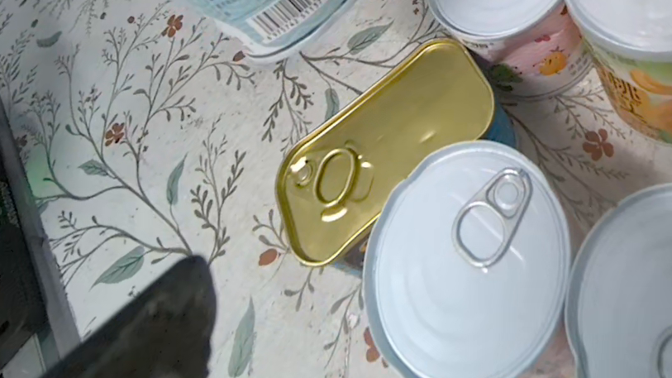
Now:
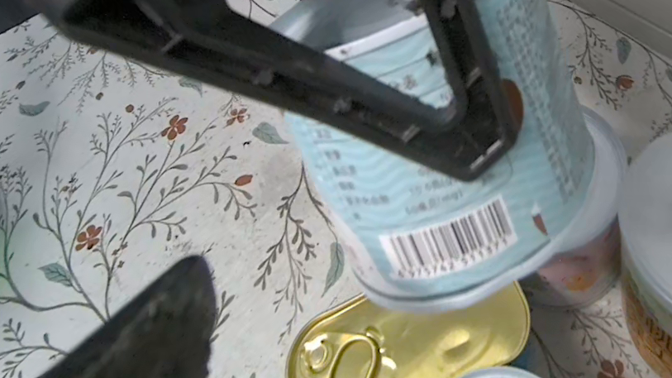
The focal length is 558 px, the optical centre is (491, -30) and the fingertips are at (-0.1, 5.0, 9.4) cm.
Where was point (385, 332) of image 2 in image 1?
[361, 141]
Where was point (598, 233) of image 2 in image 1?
[549, 8]
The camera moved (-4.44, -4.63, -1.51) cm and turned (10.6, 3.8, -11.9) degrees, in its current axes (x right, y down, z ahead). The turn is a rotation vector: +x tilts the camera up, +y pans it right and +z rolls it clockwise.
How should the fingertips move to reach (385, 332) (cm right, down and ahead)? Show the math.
Same point in image 1: (361, 141)
Lens distortion: small
With the camera's turn undone = (361, 141) rotated by (-10.6, -3.8, 11.9) degrees = (263, 228)
Shift in x = 263 - 385 = -122 px
Pixels from centre = 263 - 491 = -228 px
Depth = (focal length · move right - pixels from centre · move ahead) / shift = (558 · (-4.44) - (-228) · (-1.51)) / (-122) = (-2477.52 - 344.28) / (-122) = -2821.8 / (-122) = 23.1 cm
Right of the camera ≈ -4.4 cm
Down from the camera ≈ 14.1 cm
Offset = (right, down, depth) - fingertips = (-4.4, 14.1, 23.1) - (-0.1, 5.0, 9.4) = (-4.3, 9.1, 13.7) cm
Between the fingers? no
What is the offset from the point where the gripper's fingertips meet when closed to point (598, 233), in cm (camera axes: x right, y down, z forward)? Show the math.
Same point in image 1: (549, 8)
Lens distortion: small, but non-square pixels can throw off triangulation
Depth ≈ 24.1 cm
Right of the camera ≈ 4.7 cm
Down from the camera ≈ 10.7 cm
Offset = (right, down, depth) - fingertips = (4.7, 10.7, 24.1) - (-0.1, 5.0, 9.4) = (4.8, 5.7, 14.7) cm
Between the fingers? no
